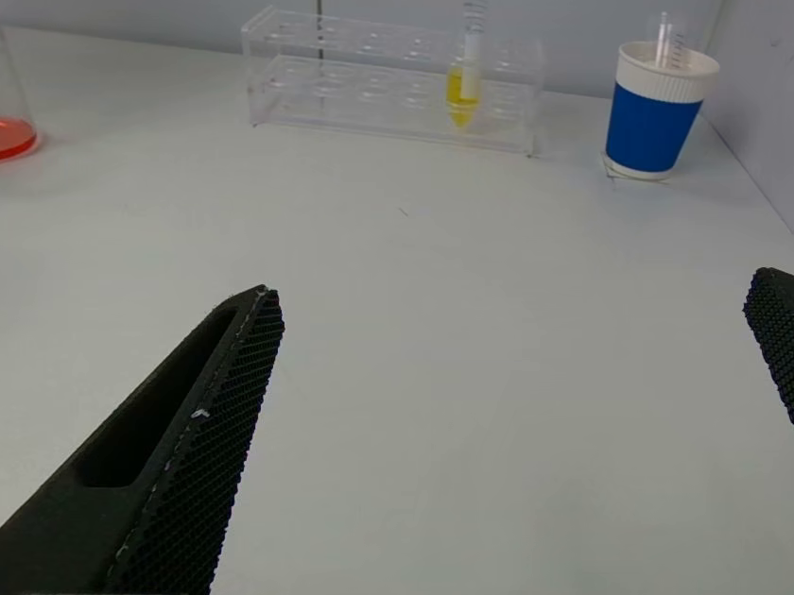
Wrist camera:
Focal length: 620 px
<question>How wide is the cup at pixel (661, 93) from the gripper's point of view? (Unit: inches)</question>
<answer>2.5 in.</answer>
<question>Longest visible extent of the cup at pixel (661, 93)? (Unit: inches)</question>
<answer>3.5 in.</answer>
